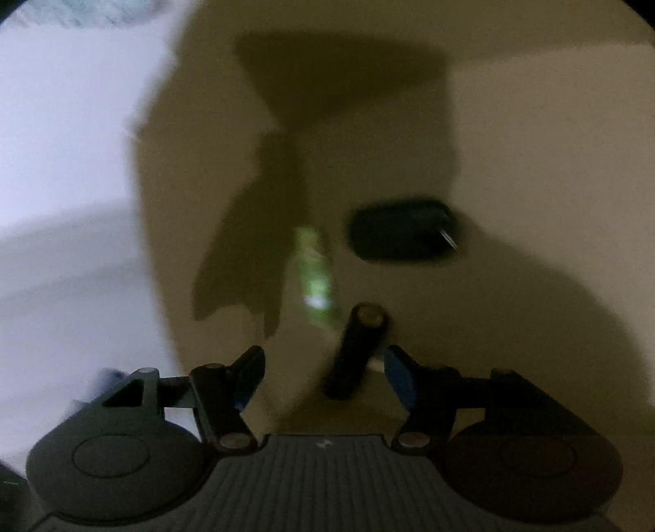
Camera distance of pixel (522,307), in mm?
Maybe 131 mm.

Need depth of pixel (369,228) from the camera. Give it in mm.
The camera is 170 mm from pixel (369,228).

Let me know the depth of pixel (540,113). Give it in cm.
The camera is 9.8 cm from pixel (540,113).

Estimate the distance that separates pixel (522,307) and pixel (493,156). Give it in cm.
The distance is about 7.5 cm.

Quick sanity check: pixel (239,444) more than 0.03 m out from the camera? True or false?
True

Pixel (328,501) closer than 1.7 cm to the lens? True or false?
False

